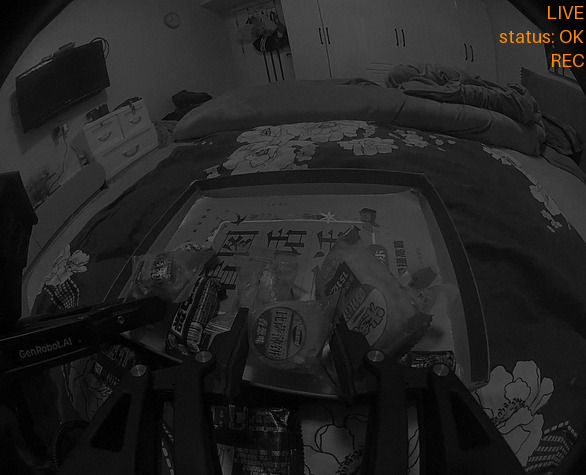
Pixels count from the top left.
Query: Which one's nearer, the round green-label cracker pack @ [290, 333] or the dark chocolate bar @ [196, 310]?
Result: The round green-label cracker pack
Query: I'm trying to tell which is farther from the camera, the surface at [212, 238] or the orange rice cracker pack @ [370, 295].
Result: The surface at [212, 238]
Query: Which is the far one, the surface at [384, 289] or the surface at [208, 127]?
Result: The surface at [208, 127]
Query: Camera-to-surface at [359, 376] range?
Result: 0.068 meters
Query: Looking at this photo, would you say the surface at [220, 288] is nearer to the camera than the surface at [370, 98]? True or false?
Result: True
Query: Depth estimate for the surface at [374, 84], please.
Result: 0.672 meters
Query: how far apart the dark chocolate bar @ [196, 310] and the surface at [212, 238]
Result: 0.106 meters
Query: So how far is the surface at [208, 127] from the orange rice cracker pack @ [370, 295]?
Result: 0.736 meters
